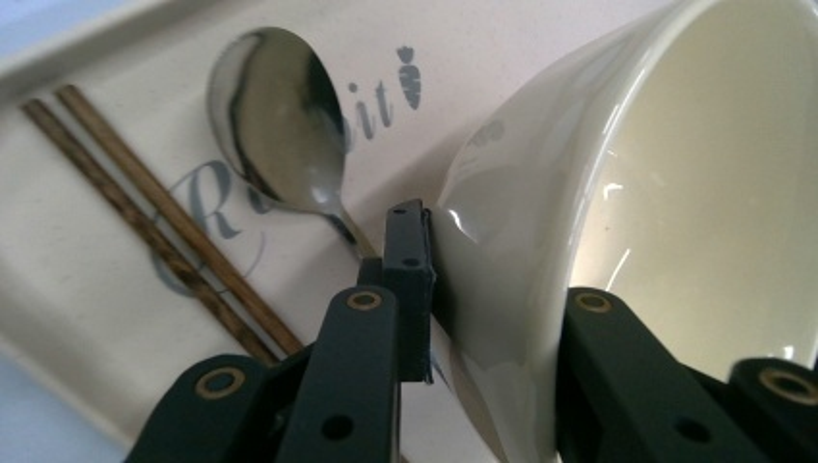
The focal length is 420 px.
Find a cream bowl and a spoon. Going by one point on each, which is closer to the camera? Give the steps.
Cream bowl: at (631, 186), depth ≈ 15.0 cm
Spoon: at (274, 108), depth ≈ 10.4 cm
Compare the depths: 10.4 < 15.0
Answer: spoon
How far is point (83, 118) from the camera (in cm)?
9.4
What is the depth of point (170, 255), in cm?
10.6
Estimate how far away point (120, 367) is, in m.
0.104
